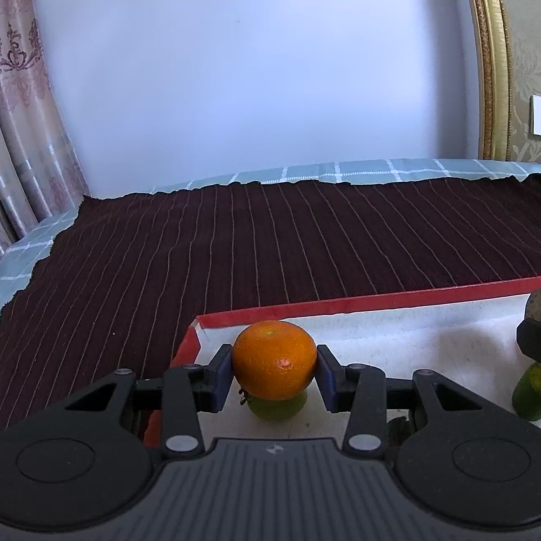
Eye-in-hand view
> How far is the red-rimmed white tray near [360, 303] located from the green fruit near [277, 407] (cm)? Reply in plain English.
The real-world distance between the red-rimmed white tray and the green fruit is approximately 8.5 cm.
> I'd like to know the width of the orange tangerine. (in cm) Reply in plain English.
The orange tangerine has a width of 3.7 cm.
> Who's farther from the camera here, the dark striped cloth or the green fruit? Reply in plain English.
Ranking the dark striped cloth and the green fruit by depth, the farther comes out as the dark striped cloth.
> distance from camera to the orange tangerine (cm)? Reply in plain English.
Seen from the camera, the orange tangerine lies at a depth of 12.8 cm.
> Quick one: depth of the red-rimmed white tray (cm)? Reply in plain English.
Relative to the camera, the red-rimmed white tray sits at a depth of 19.8 cm.
